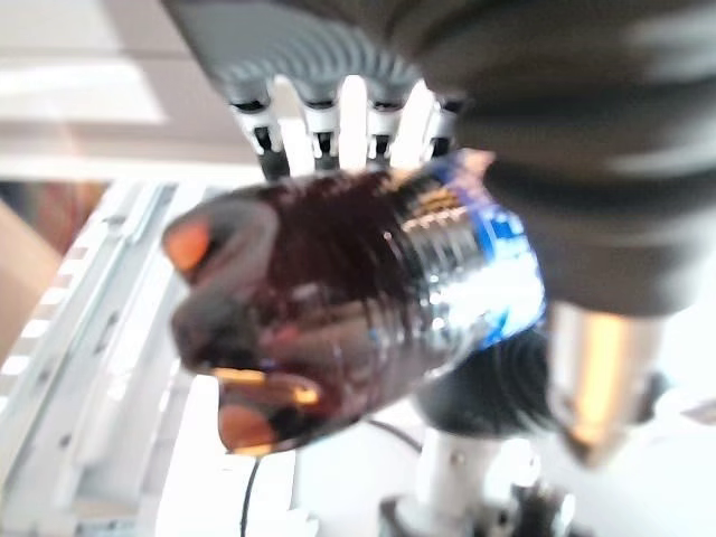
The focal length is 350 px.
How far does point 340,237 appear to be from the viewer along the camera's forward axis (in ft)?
0.256

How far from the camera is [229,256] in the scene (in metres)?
0.077

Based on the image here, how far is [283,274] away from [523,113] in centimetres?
5.1

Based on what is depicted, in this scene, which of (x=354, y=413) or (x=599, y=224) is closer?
(x=599, y=224)

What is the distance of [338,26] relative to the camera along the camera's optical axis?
2.44 inches

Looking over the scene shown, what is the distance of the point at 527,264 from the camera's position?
9.6cm

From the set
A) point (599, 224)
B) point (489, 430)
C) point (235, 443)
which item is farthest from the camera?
point (489, 430)

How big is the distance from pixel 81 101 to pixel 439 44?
0.242 metres

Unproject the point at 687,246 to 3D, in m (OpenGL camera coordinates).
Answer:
(0.051, 0.007, -0.055)

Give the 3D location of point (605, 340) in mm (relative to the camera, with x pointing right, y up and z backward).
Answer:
(54, -12, -79)

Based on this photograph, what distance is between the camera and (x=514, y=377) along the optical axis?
0.143 meters

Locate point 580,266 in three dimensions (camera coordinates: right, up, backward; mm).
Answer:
(40, 4, -65)

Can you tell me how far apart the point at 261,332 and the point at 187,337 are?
0.017 meters

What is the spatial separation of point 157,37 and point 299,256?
18.2 cm

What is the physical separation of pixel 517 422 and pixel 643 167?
0.408 feet

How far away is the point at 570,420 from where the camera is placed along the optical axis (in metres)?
0.105

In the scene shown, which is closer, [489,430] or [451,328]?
[451,328]

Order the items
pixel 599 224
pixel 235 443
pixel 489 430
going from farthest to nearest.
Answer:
1. pixel 489 430
2. pixel 235 443
3. pixel 599 224

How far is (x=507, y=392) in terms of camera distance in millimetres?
144

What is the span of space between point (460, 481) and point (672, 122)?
6.16 inches

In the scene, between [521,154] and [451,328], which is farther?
[451,328]

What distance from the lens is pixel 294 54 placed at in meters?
0.071

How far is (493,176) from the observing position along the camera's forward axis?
6.4cm
